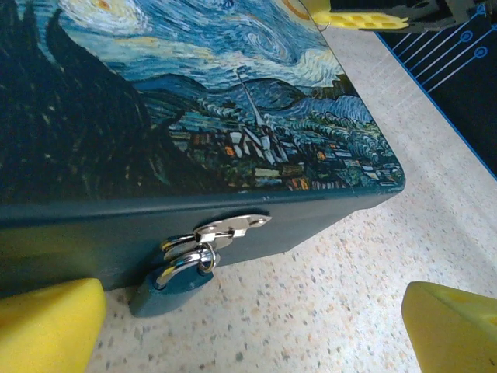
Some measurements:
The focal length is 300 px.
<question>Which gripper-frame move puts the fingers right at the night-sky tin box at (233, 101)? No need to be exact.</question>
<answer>Left 0.01 metres; up 0.05 metres; forward 0.02 metres.</answer>
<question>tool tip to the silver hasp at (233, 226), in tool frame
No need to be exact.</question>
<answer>Left 0.01 metres; up 0.03 metres; back 0.00 metres.</answer>
